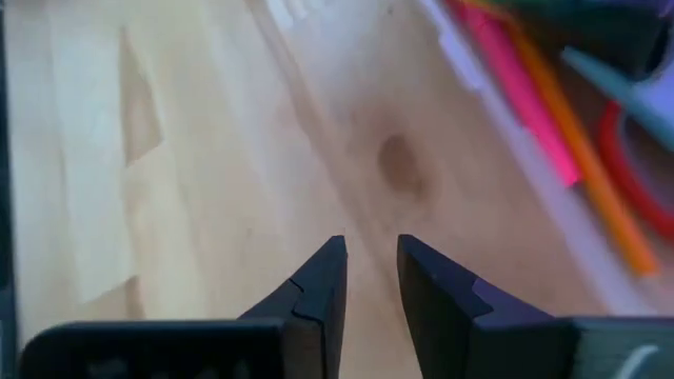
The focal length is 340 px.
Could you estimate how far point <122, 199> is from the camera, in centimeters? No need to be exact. 21
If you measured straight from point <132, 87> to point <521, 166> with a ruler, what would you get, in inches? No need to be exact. 10
